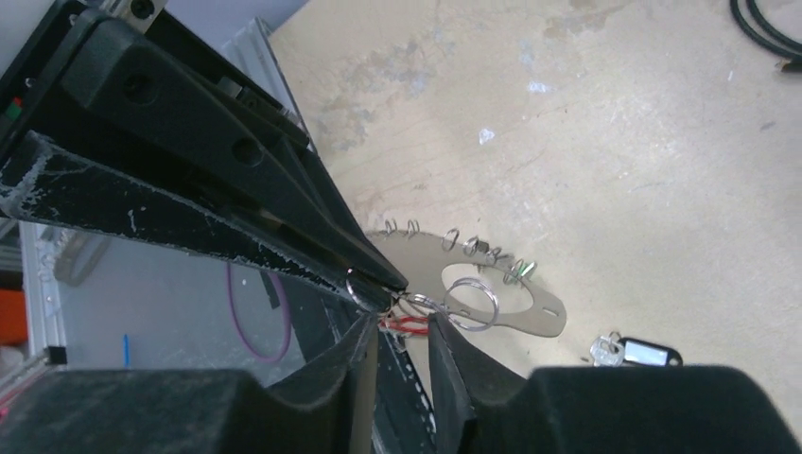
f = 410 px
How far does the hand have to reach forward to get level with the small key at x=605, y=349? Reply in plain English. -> The small key at x=605, y=349: 0.081 m.
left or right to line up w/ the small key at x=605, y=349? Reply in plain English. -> Should be right.
